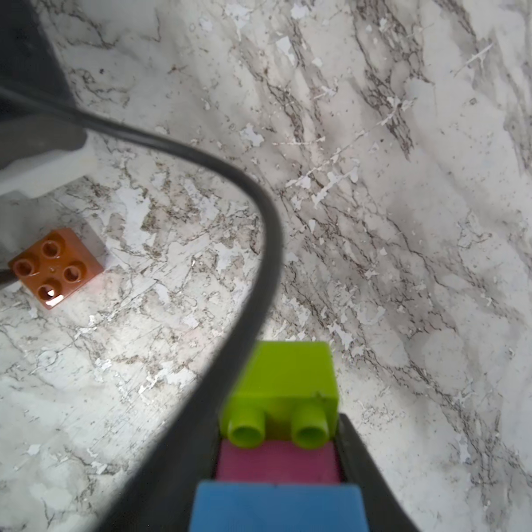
How wide is the lime green brick at [283, 401], so I know how far to open the claw in centimeters? Approx. 2.6 cm
Need depth of the blue brick at [236, 506] from the camera. Give it in centimeters. Approx. 5.5 cm
